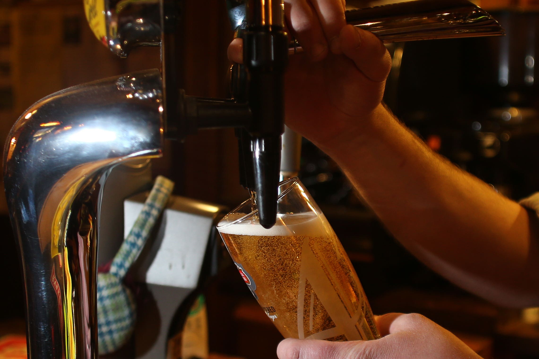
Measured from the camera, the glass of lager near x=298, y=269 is 621 millimetres away.
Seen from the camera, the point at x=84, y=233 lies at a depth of 552 millimetres.
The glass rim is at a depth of 615 millimetres.
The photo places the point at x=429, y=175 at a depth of 896 millimetres.
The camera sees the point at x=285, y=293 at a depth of 628 millimetres.
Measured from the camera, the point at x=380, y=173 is 871 millimetres away.
